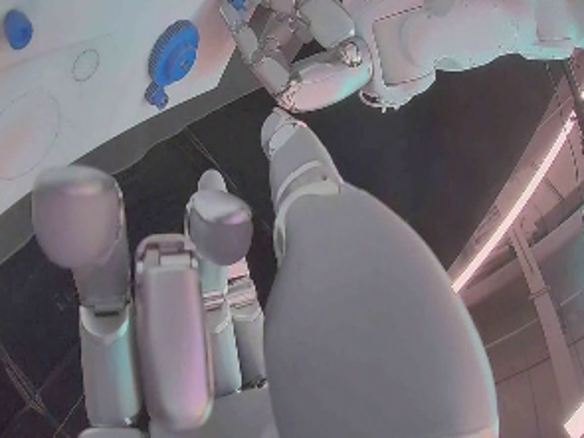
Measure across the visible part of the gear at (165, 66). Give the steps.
True size ≈ 7.9 cm
Edge pixels: (145, 97), (193, 24)
Apparent size = sqrt((193 - 145)^2 + (97 - 24)^2) = 87 px
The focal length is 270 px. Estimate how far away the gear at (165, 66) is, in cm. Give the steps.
Distance from the camera = focal length * true size / apparent size = 270 * 7.9 / 87 = 24.5 cm
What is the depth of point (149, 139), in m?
0.329
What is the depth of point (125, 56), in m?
0.187
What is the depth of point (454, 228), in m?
1.128
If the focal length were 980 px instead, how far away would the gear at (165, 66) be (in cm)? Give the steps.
Distance from the camera = focal length * true size / apparent size = 980 * 7.9 / 87 = 89.0 cm
